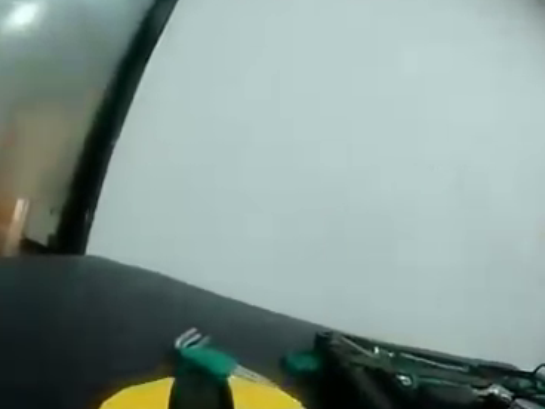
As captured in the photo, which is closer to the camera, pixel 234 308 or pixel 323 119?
pixel 234 308

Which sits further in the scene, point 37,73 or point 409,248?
point 409,248

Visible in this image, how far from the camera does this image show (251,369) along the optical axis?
25.7 cm

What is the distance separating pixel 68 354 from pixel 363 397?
7.87 inches

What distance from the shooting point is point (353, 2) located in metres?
0.734

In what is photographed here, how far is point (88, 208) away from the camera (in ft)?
1.994

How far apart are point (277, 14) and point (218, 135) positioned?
0.382m

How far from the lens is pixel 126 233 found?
621 millimetres

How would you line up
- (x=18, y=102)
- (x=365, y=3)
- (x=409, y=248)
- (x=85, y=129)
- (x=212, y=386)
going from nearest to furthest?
1. (x=212, y=386)
2. (x=18, y=102)
3. (x=85, y=129)
4. (x=409, y=248)
5. (x=365, y=3)

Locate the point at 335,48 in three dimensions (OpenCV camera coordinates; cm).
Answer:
(17.1, -38.8, 70.6)

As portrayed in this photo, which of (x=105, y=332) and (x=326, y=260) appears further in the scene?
(x=326, y=260)

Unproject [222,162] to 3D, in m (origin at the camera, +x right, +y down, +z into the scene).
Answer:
(-0.102, -0.089, 0.652)

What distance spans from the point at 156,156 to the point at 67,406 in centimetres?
60.3

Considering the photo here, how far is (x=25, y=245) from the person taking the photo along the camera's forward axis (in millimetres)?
458

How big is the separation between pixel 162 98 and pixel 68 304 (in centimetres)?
55.3

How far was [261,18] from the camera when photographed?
0.711 metres

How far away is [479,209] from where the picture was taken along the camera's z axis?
667 mm

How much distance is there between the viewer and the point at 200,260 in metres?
0.623

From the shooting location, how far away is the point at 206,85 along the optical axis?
0.676 m

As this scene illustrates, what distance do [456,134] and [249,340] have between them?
698mm

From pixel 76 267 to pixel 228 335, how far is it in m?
0.256

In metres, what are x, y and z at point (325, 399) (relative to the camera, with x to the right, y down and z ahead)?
(0.049, 0.152, 0.216)

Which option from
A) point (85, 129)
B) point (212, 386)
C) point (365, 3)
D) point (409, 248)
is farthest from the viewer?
point (365, 3)
